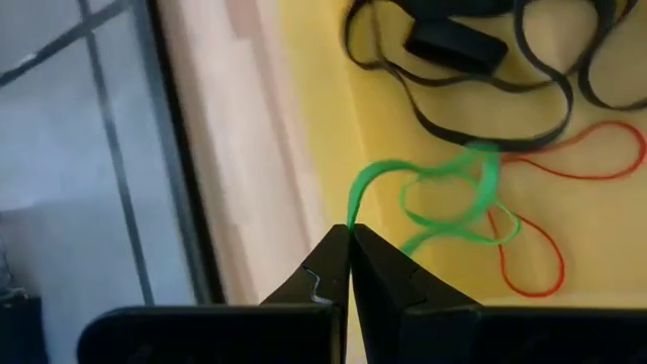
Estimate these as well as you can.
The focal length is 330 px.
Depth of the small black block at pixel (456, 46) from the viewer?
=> 17.8 centimetres
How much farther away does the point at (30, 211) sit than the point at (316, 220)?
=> 151.3 centimetres
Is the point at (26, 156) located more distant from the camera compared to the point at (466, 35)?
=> yes
